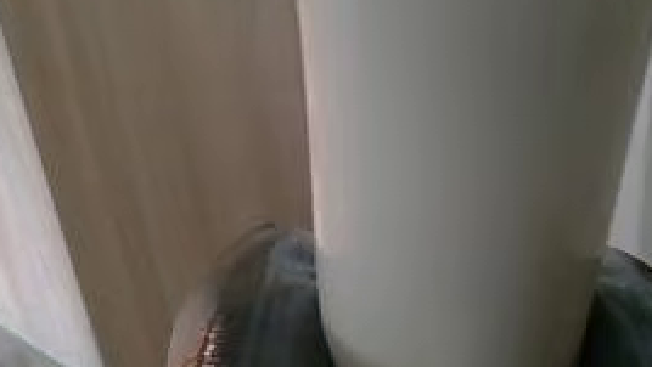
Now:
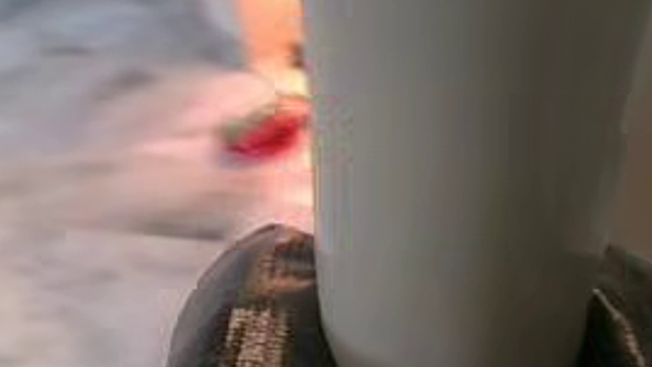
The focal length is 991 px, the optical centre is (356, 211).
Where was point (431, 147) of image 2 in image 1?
moved
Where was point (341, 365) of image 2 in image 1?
on the gripper
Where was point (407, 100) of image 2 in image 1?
moved
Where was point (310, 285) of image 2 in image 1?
on the gripper
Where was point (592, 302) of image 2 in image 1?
on the gripper
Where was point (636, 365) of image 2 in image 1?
on the gripper
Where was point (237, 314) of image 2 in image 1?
on the gripper
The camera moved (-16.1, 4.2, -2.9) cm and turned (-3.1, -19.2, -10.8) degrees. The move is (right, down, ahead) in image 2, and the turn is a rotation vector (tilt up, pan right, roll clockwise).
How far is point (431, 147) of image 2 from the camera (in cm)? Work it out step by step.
Same point in image 1: it moved, so can't triangulate
Depth by eye: about 5.9 cm
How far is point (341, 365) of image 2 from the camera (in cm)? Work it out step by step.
Same point in image 1: it moves with the camera, so can't triangulate
Depth by eye: about 7.4 cm
